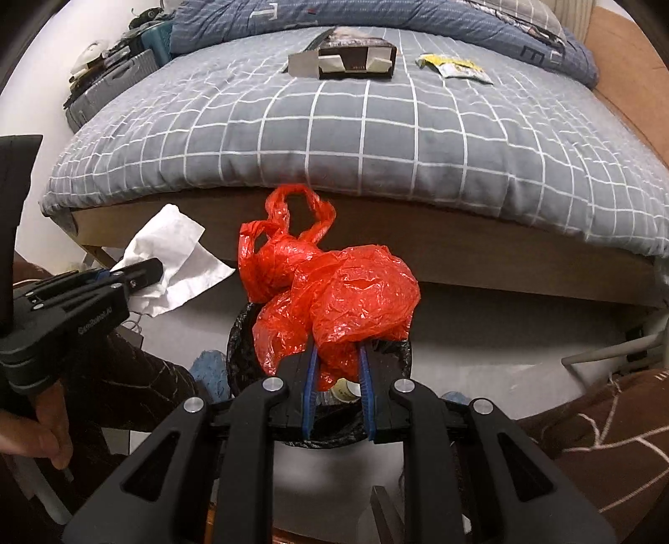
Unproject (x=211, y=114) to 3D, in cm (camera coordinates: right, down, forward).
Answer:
(-15.2, -18.7, 23.4)

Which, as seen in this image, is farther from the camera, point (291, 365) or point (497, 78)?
point (497, 78)

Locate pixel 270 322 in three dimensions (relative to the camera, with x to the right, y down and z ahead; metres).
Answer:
(-0.039, 0.028, 0.139)

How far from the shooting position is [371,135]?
0.683 ft

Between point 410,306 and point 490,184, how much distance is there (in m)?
0.178

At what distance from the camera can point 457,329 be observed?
24.24 inches

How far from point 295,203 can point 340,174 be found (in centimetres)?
9.3

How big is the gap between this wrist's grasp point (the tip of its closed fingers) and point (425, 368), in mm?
532

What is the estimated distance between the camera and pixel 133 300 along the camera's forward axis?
0.135m

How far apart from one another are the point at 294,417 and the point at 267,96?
0.986 feet

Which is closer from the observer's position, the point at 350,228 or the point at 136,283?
the point at 136,283

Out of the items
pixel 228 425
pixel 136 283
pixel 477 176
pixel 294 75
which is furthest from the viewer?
pixel 294 75

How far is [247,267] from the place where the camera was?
0.467 feet

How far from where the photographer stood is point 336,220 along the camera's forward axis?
31.5 cm

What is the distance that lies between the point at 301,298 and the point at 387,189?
0.155 metres

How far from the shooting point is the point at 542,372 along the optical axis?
0.528 meters

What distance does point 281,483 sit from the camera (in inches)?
18.07

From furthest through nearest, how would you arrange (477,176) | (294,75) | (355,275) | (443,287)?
(443,287), (294,75), (477,176), (355,275)

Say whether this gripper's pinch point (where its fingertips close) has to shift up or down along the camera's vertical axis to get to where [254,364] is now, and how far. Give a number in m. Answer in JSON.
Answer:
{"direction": "down", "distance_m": 0.123}

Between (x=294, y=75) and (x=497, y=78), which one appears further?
(x=497, y=78)

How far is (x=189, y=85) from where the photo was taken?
0.325 meters

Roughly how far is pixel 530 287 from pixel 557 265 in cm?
7.7

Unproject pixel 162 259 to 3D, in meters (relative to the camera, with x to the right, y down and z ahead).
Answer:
(-0.138, -0.010, 0.165)

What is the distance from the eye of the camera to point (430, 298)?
26.11 inches

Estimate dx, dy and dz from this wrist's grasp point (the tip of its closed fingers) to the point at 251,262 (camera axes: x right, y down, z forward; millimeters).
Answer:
(-53, -43, 13)

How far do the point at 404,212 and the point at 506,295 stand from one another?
0.571m

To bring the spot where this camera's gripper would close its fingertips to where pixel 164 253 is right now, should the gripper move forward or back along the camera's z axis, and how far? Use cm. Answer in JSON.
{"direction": "forward", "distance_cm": 3.5}
